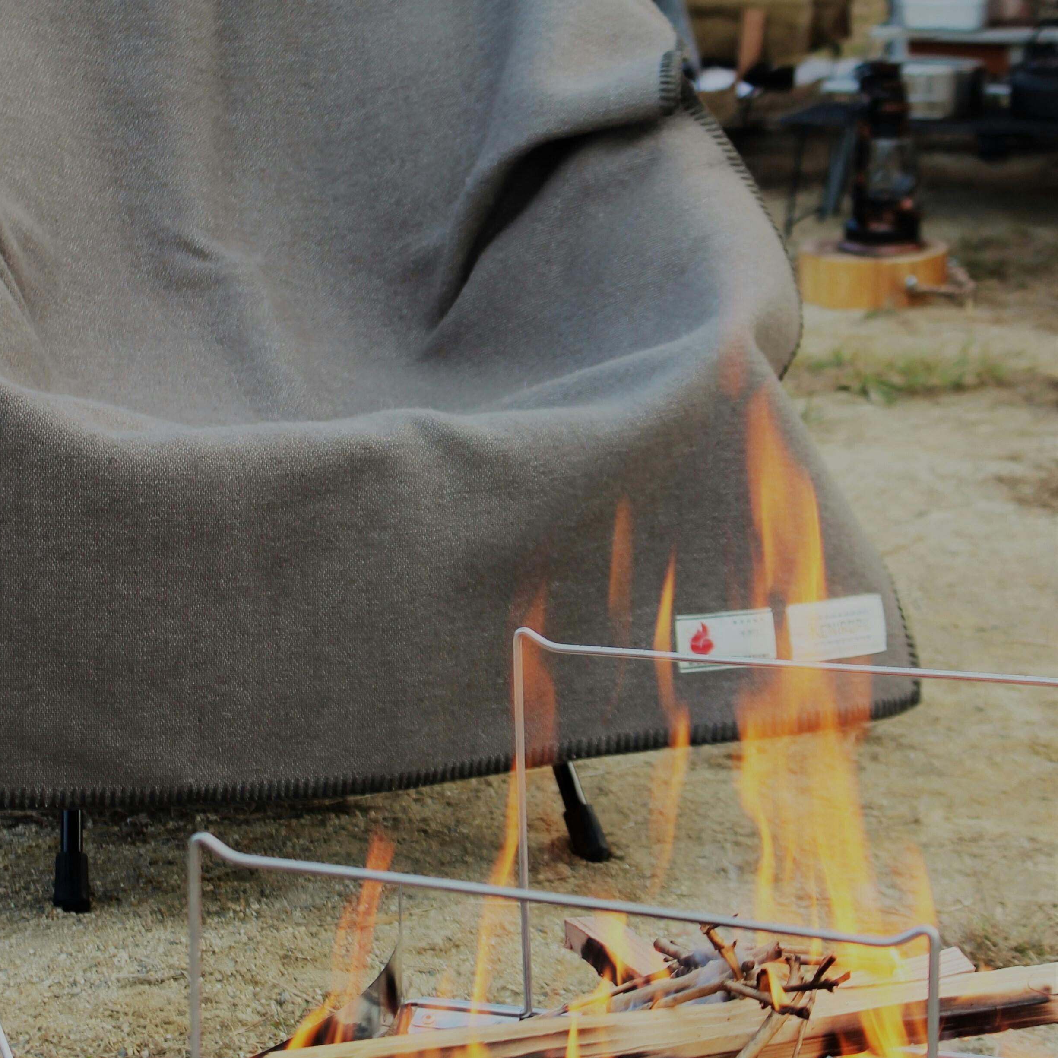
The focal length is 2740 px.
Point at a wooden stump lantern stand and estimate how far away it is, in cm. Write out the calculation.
Pixel: (868, 274)
Edge pixels: (798, 280), (945, 271)
Size in the image = sqrt((945 - 798)^2 + (280 - 271)^2) = 147 px
True size: about 19.7 cm
Depth = focal length * true size / size in the image = 2740 * 19.7 / 147 = 367.2 cm
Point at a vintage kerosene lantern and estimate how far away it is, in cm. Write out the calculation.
Pixel: (884, 166)
Edge pixels: (882, 60), (884, 251)
Size in the image = sqrt((884 - 882)^2 + (251 - 60)^2) = 191 px
True size: about 25.5 cm
Depth = focal length * true size / size in the image = 2740 * 25.5 / 191 = 365.8 cm
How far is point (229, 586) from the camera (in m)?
1.837
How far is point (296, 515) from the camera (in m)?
1.834
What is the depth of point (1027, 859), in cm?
200.7
